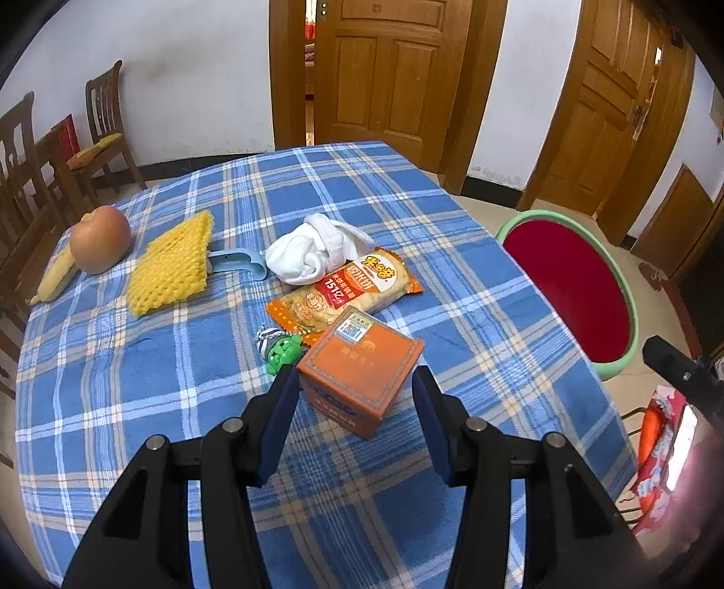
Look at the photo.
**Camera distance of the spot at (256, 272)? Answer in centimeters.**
~21.1 cm.

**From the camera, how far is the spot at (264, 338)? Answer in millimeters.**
~160 mm.

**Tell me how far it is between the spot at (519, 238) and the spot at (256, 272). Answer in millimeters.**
~343 mm.

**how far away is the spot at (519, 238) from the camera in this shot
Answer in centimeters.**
~34.3 cm.

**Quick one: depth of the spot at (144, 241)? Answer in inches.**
~9.0 in.

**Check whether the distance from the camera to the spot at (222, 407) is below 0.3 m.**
Yes.

